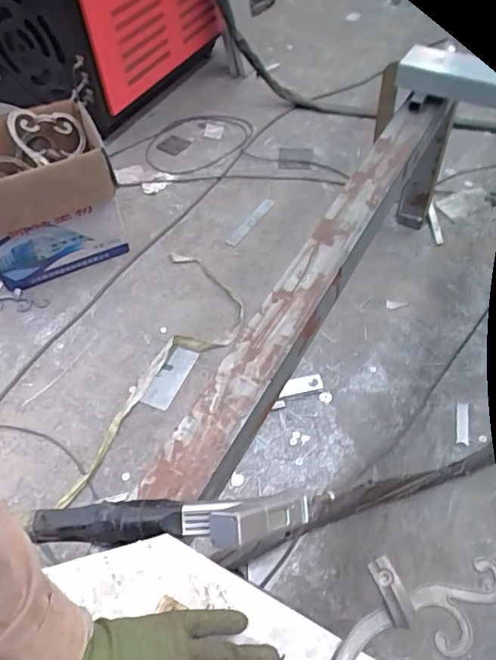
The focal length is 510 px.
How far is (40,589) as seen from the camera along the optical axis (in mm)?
338

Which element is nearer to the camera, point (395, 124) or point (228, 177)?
point (395, 124)

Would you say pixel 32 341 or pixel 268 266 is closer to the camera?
pixel 32 341

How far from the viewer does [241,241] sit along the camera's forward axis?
1.63 meters

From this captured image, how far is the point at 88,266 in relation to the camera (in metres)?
1.57

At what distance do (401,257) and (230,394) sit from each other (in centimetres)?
106.7

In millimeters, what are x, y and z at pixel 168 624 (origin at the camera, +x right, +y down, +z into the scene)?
(-64, 240, 415)

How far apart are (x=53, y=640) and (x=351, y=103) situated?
2743 mm

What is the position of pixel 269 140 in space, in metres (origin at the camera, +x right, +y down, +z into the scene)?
(0.081, -0.715, 1.923)

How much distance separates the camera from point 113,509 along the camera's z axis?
56.1 centimetres

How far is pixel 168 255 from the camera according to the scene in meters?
1.57

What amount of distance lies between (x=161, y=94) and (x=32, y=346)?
4.021 feet

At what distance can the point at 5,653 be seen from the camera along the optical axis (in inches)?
12.12

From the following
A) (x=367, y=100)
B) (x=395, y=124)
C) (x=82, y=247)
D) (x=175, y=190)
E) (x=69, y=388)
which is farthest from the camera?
(x=367, y=100)

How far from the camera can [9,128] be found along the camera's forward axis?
1335mm

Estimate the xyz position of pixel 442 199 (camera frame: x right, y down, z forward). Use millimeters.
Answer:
(667, -447, 1747)

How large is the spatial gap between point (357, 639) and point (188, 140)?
198.1 cm

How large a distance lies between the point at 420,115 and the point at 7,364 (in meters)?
1.20

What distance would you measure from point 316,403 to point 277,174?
1.03 metres

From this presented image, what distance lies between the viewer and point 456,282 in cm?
149.2

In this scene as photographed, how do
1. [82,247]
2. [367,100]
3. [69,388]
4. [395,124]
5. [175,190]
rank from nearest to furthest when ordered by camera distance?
[395,124] < [69,388] < [82,247] < [175,190] < [367,100]

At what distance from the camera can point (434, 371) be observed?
129.6cm

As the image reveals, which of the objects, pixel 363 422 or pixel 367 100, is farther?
pixel 367 100
